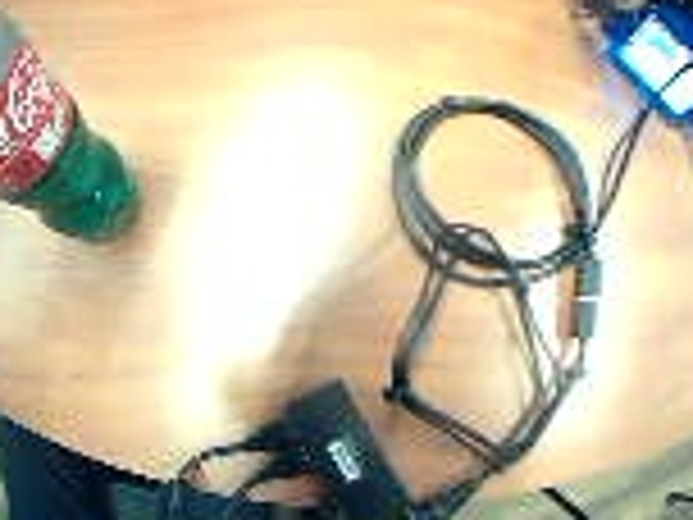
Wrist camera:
In this picture, how far from the camera is the spot at pixel (98,275)? Give it in centimeters. Roughly is fine. Return JSON.

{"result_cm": 22}

The spot at pixel (75,180) is it farther from camera than the spot at pixel (467,253)? Return JSON.

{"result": false}

depth from camera for the spot at pixel (239,189)
Give it in centimeters. Roughly is fine. Return JSON.

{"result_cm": 24}

Find the depth of the spot at pixel (522,394). Give it in centimeters. Roughly is fine. Return JSON.

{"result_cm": 21}

